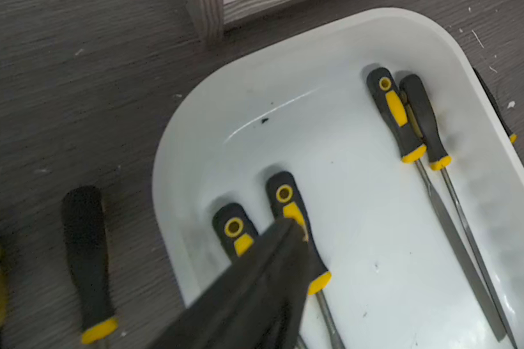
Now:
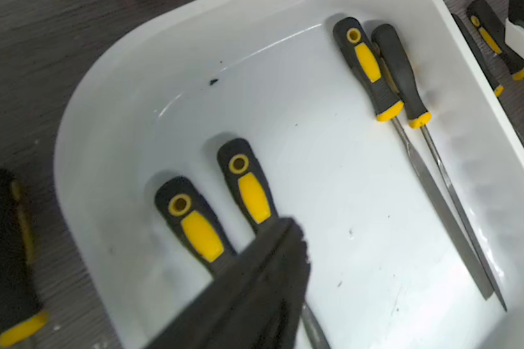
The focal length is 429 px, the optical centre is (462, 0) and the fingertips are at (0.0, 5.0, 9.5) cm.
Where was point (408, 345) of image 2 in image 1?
out of view
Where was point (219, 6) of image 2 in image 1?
[277, 54]
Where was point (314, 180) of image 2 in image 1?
[347, 213]
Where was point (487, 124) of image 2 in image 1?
[502, 168]
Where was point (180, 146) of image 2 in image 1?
[236, 175]
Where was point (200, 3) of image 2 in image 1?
[264, 52]
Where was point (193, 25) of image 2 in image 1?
[255, 70]
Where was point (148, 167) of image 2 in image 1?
[209, 192]
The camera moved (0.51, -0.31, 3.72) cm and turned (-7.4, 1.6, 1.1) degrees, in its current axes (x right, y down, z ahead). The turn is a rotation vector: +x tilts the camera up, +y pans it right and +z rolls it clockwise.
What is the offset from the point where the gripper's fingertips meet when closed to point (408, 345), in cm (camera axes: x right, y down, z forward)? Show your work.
Same point in image 1: out of view, so can't triangulate
Depth ≈ 22.4 cm
Right of the camera ≈ -2.9 cm
Down from the camera ≈ 16.9 cm
Offset = (right, down, depth) - fingertips = (-2.9, 16.9, 22.4) - (0.0, 5.0, 9.5) = (-2.9, 11.9, 12.9) cm
If I closed now, would that point be between the fingertips? no
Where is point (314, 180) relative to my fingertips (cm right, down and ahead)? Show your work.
Same point in image 1: (347, 213)
Lens distortion: small
Without the rotation = (347, 213) rotated by (7.4, -1.6, -1.1) degrees = (344, 151)
Shift in x = 344 - 314 = 30 px
Pixels from centre = 344 - 462 = -118 px
Depth = (focal length * move right - pixels from centre * move ahead) / shift = (429 * 0.51 - (-118) * 3.72) / 30 = (218.79 - (-438.96)) / 30 = 657.75 / 30 = 21.9 cm
Right of the camera ≈ -7.6 cm
Down from the camera ≈ 8.6 cm
Offset = (right, down, depth) - fingertips = (-7.6, 8.6, 21.9) - (0.0, 5.0, 9.5) = (-7.6, 3.6, 12.4) cm
If I closed now, would that point be between the fingertips? no
